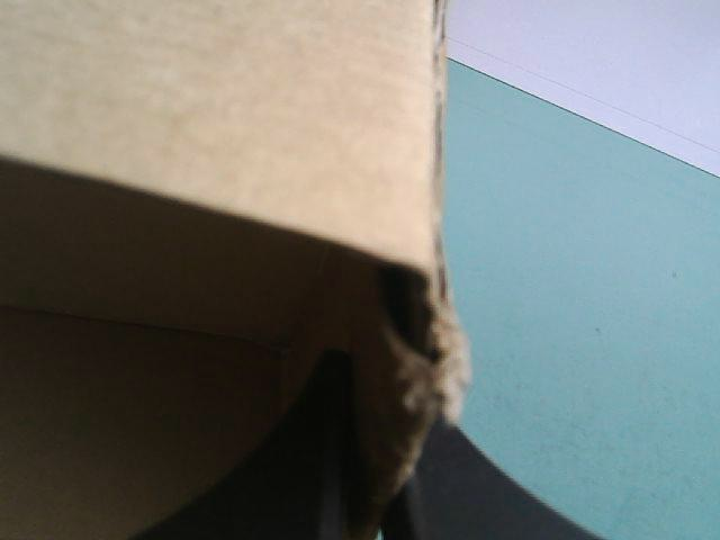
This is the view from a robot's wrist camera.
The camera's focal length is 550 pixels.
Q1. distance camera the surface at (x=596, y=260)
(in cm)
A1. approximately 34.7 centimeters

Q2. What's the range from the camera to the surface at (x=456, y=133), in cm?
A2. approximately 39.0 centimeters

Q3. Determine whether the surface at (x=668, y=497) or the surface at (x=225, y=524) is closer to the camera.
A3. the surface at (x=225, y=524)

